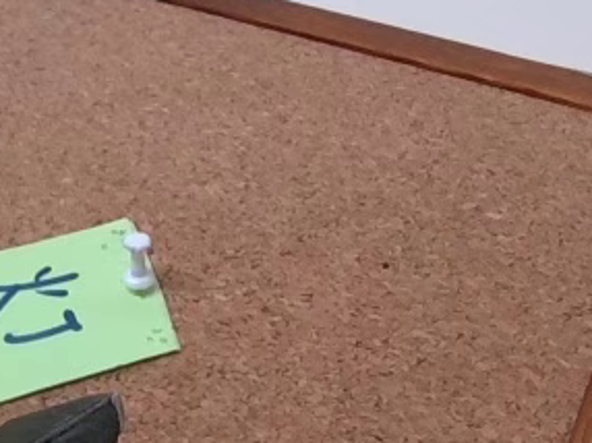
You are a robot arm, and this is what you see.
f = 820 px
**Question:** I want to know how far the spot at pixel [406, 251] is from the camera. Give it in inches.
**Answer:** 8.2 in

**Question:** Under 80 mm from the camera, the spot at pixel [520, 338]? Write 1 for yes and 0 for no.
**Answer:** 0

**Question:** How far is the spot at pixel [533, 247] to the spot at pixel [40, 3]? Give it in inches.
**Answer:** 7.9 in

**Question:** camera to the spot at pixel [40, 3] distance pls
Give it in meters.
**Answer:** 0.310 m

